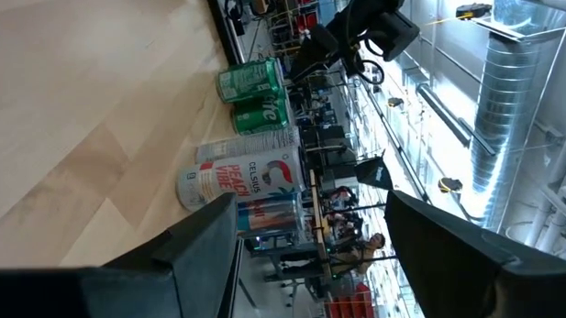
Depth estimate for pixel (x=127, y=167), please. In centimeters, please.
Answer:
Depth: 28.2 centimeters.
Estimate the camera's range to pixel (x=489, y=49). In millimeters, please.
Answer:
2699 millimeters or so.
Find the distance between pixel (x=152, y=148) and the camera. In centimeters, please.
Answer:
I'd estimate 33.2 centimeters.
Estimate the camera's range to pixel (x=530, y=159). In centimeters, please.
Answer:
I'd estimate 294.0 centimeters.
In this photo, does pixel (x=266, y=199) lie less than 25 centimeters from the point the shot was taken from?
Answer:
no
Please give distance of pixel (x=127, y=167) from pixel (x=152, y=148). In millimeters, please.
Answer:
approx 54 millimeters
